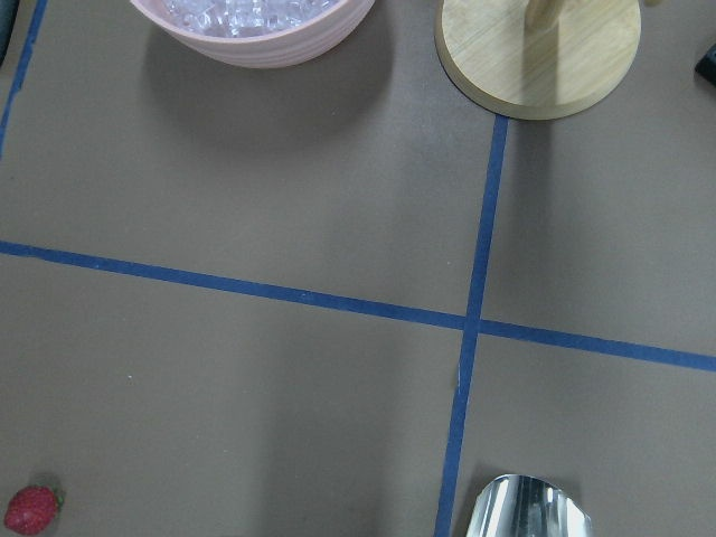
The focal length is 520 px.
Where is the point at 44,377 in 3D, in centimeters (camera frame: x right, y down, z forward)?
(-24.0, 8.4, 39.3)

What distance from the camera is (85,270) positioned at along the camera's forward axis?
0.403 metres

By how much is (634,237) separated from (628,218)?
0.57 inches

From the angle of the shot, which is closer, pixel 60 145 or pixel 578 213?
pixel 578 213

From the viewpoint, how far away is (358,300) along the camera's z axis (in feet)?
1.247

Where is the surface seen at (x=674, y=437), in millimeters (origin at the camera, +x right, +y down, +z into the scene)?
(211, 115, 346)

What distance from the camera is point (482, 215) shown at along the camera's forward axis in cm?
38.2

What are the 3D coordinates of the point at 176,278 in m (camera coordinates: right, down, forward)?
(-0.140, 0.009, 0.395)

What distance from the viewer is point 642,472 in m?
0.345

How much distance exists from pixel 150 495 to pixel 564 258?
13.50 inches

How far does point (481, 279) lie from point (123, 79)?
1.086 feet

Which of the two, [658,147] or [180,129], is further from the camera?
[180,129]

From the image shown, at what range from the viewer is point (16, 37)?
0.442 metres

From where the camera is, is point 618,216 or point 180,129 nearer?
point 618,216

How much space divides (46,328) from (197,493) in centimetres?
17.3

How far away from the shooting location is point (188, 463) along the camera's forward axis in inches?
14.69

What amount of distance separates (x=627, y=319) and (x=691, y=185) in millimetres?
109

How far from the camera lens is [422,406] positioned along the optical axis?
14.35 inches

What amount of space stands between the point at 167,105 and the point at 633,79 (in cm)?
36.3

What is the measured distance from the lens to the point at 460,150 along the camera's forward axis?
39.1 centimetres

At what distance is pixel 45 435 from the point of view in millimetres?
386
